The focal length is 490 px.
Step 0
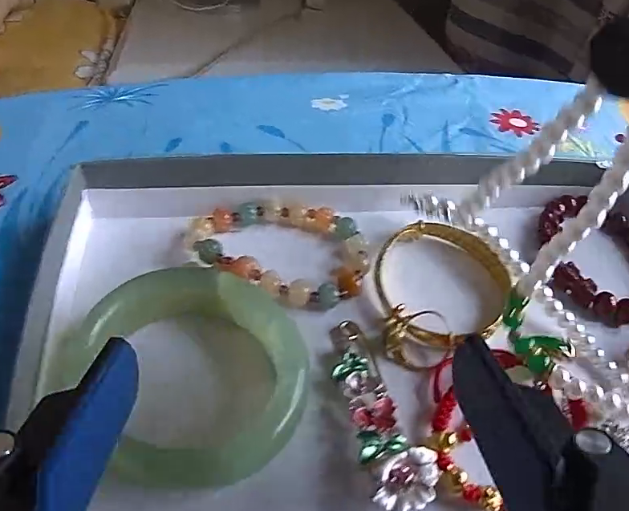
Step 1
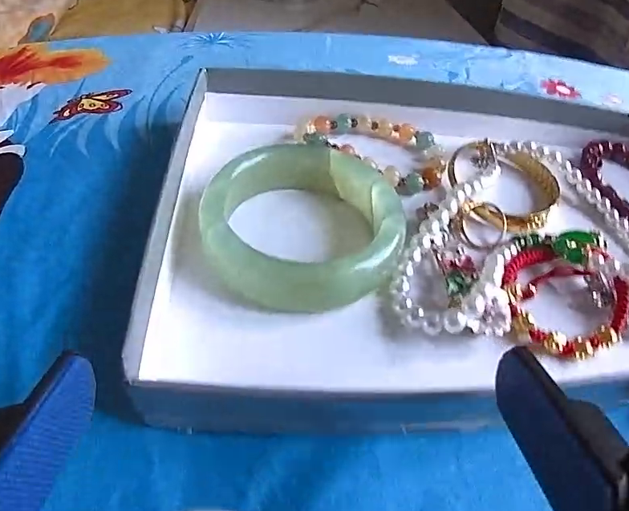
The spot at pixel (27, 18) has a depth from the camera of 606mm.
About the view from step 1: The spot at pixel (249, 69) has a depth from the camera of 232mm.
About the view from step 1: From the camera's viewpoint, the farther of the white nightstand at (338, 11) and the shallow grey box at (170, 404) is the white nightstand.
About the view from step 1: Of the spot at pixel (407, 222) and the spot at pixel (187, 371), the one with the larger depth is the spot at pixel (407, 222).
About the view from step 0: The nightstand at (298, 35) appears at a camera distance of 712mm.
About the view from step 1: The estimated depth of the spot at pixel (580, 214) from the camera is 227mm.
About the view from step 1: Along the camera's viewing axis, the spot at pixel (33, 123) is 239mm out.
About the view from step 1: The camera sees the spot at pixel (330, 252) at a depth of 194mm.
